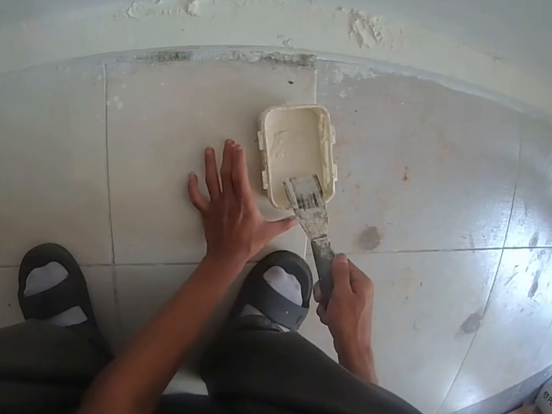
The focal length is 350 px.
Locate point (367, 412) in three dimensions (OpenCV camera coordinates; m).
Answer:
(0.077, 0.150, 0.222)

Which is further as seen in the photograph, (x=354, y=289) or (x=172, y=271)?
(x=172, y=271)

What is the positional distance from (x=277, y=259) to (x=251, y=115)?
21.4 cm

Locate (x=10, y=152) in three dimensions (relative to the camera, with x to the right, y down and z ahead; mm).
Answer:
(-373, -93, 385)

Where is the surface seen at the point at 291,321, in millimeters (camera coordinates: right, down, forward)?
(27, 172, 507)

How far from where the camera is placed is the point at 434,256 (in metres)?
0.688

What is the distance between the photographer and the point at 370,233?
62.0cm

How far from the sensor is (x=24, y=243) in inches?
16.59

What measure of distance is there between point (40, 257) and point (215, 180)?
27.9 cm

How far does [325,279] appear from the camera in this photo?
416 millimetres

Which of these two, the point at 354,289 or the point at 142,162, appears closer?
the point at 354,289

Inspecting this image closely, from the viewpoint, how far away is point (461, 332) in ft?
2.610

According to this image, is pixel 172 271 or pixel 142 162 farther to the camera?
pixel 172 271

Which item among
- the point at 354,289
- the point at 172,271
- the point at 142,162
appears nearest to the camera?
the point at 354,289

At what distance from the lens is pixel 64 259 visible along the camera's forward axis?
0.426 metres

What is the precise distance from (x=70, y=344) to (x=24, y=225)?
21.4 cm

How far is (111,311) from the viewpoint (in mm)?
479

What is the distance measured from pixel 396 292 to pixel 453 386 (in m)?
0.519

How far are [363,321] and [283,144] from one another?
25.9 cm

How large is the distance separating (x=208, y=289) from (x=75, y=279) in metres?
0.214

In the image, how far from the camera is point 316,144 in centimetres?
48.9

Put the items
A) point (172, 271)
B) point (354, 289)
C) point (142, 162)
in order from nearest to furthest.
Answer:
1. point (354, 289)
2. point (142, 162)
3. point (172, 271)

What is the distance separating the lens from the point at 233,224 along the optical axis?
454mm
